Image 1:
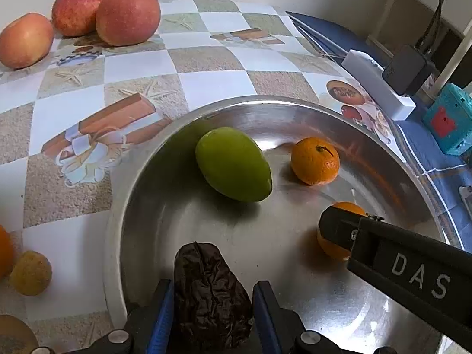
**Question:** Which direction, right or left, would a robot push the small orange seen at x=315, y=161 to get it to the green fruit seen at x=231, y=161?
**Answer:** left

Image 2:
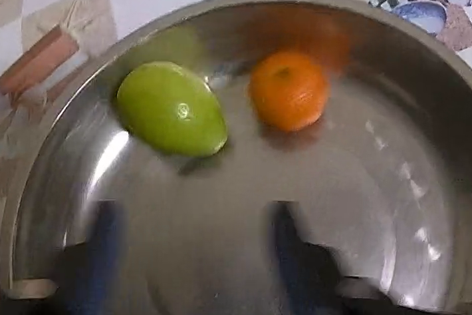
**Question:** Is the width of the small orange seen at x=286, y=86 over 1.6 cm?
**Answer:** yes

